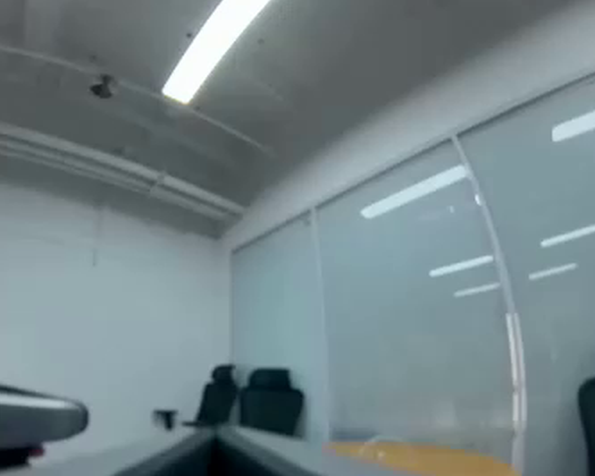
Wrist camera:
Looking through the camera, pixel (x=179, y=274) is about 2.46 m away.
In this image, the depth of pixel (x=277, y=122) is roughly 2.87 m.
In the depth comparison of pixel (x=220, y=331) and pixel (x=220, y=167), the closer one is pixel (x=220, y=331).
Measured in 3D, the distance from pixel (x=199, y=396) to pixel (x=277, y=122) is 2.87 m.
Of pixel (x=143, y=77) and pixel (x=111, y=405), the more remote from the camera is pixel (x=143, y=77).
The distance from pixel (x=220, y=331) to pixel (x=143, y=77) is 2.53 m.
